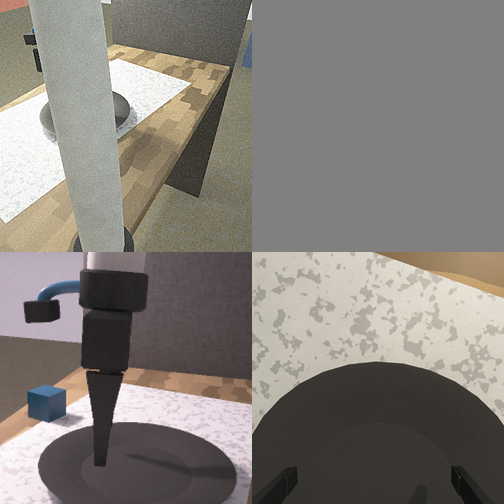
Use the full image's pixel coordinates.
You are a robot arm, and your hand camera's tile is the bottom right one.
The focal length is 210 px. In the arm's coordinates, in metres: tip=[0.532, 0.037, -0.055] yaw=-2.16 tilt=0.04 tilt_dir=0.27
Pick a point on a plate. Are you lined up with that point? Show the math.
Plate: at (383, 447)
Spot straight below the gripper: (376, 453)
Error right in the image ≈ 0.005 m
Error up in the image ≈ 0.006 m
Image right, in the arm's axes = (cos(yaw), sin(yaw)) = (cos(-2.16), sin(-2.16)) = (-0.556, -0.831)
Image up, in the arm's axes = (-sin(yaw), cos(yaw)) = (0.831, -0.556)
Move = error right * image right + error up * image up = 0.005 * (-0.556, -0.831) + 0.006 * (0.831, -0.556) = (0.002, -0.007) m
New position = tip + move = (0.532, 0.037) + (0.002, -0.007) = (0.534, 0.030) m
Distance to move = sqrt(0.002^2 + (-0.007)^2) = 0.007 m
Lined up (within 0.02 m)? 0.007 < 0.02, so yes
